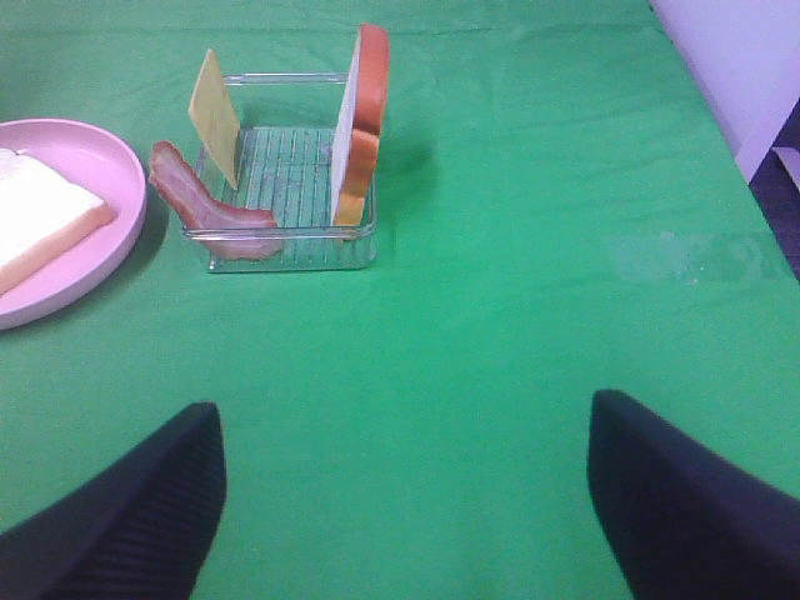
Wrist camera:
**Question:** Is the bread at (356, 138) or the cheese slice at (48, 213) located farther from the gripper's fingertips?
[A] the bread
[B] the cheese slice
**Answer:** [B]

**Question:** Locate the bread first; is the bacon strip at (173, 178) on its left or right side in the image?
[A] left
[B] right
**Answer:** [A]

